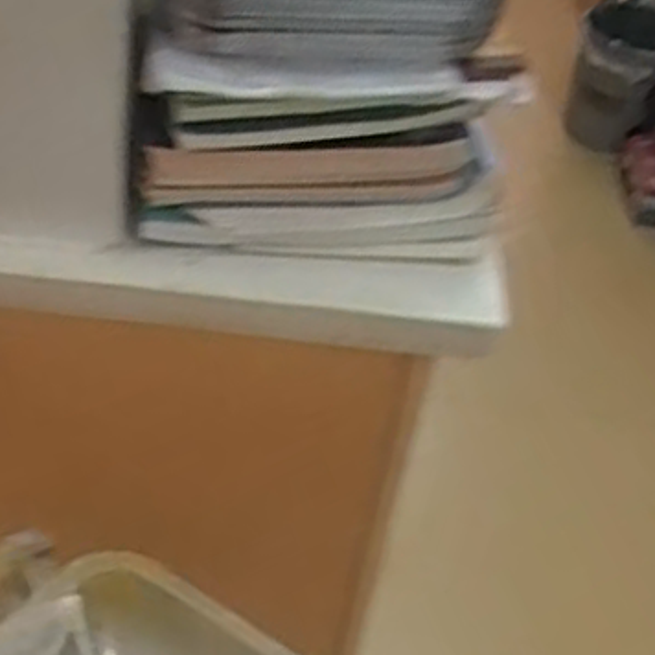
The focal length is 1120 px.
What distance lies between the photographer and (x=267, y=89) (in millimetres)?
593

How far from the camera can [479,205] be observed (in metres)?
0.673

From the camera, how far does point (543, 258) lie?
214.2 cm

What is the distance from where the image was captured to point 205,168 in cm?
64.1

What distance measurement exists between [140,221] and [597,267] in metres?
1.633

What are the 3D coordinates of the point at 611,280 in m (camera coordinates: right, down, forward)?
(0.519, -0.090, 2.149)

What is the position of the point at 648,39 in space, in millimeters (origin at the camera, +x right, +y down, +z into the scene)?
(690, -628, 2508)

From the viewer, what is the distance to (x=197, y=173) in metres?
0.642

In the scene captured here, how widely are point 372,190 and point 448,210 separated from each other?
0.046m

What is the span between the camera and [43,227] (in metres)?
0.647

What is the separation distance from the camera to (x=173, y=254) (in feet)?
2.174

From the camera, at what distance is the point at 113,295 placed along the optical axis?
0.648 metres

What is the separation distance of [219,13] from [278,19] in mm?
30

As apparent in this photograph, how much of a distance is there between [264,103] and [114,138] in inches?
3.84

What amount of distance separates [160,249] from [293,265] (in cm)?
8.0

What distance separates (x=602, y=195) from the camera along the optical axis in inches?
94.56

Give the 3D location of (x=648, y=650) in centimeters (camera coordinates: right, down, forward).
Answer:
(47.9, 48.6, 178.9)

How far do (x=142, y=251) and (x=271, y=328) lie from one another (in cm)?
9.0
